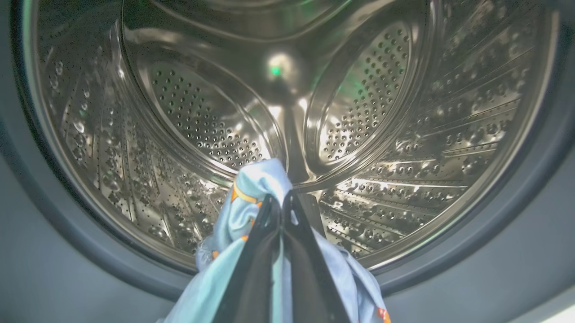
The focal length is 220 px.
* **3D dist the spot at pixel [403, 275] to the spot at pixel [450, 294]:** 38 millimetres
* **sensor-to-spot at pixel [450, 294] distance:** 162 millimetres
* **the spot at pixel [403, 275] observed depth:** 195 millimetres
